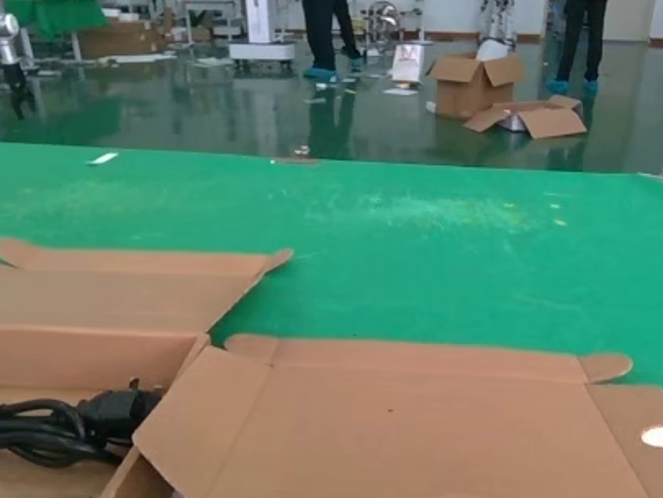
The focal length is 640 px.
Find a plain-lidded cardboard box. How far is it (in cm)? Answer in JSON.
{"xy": [473, 84], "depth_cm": 369.2}
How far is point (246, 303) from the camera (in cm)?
57.3
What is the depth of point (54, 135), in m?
3.616
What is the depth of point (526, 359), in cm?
48.7
